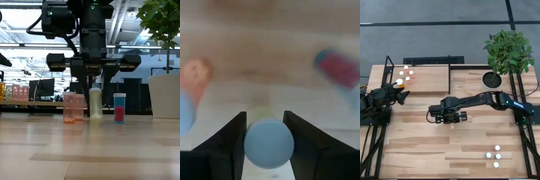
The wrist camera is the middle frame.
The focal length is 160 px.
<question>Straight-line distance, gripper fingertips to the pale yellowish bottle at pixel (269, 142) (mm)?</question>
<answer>31 mm</answer>
